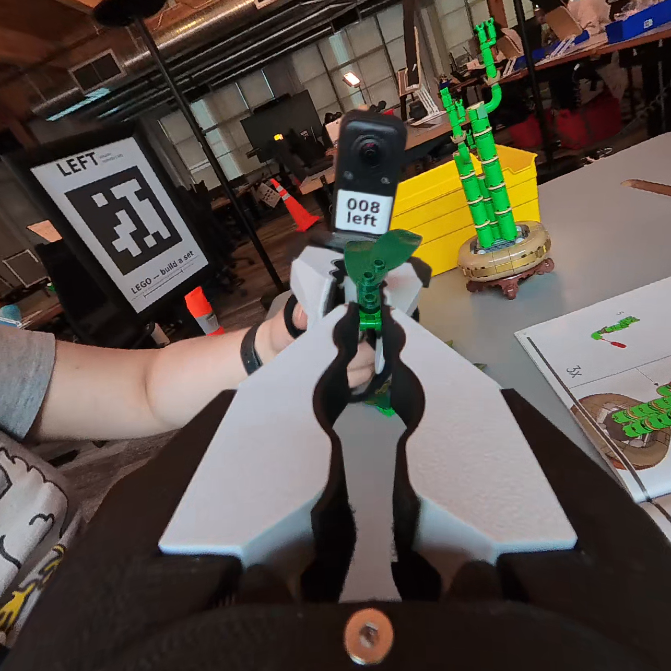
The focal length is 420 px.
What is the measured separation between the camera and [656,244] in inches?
15.69

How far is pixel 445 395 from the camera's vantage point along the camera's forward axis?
9.1 cm

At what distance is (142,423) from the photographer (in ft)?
1.540

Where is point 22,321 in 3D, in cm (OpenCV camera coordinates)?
(-178.6, -8.1, 264.4)

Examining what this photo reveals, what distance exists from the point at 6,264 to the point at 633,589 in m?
5.515

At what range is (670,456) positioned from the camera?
0.681ft

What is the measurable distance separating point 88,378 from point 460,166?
0.431m

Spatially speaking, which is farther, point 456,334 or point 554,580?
point 456,334

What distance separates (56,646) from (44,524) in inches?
15.34

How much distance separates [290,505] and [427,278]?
0.649 feet

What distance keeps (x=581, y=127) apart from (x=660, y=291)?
12.252 feet

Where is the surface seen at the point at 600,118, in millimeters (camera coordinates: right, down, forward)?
(2175, -1771, 3246)

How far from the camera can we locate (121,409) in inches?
18.12

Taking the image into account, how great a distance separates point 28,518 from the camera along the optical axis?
36.4cm

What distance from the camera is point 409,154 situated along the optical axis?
5.529ft

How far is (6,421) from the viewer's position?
0.424 meters

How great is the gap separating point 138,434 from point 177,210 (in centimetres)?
55.9

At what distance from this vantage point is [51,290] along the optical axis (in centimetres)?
474.4

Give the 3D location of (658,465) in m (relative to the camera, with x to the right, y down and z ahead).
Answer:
(0.174, 0.069, 0.207)
